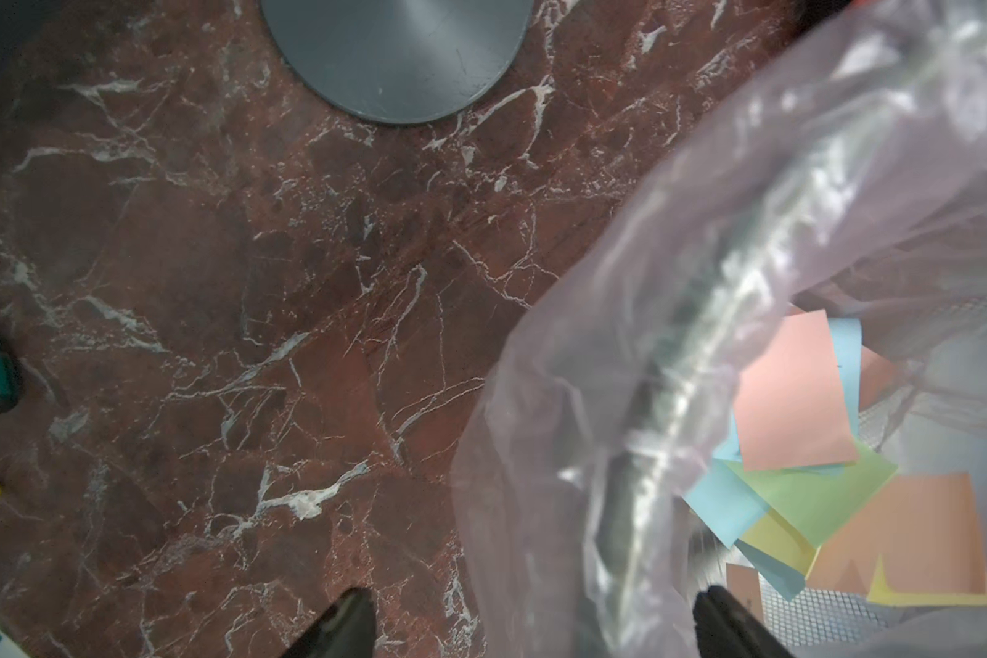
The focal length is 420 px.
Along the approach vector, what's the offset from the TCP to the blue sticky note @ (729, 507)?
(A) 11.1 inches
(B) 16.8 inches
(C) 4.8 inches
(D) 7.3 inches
C

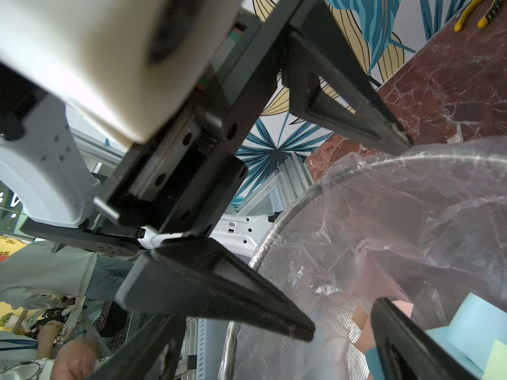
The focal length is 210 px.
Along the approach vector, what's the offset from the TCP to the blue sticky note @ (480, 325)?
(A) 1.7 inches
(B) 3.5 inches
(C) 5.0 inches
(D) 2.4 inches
D

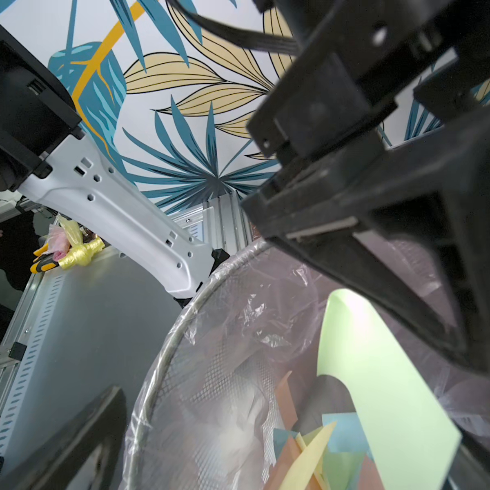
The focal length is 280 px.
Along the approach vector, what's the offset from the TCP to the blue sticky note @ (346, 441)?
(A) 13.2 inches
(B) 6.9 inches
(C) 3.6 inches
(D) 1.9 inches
C

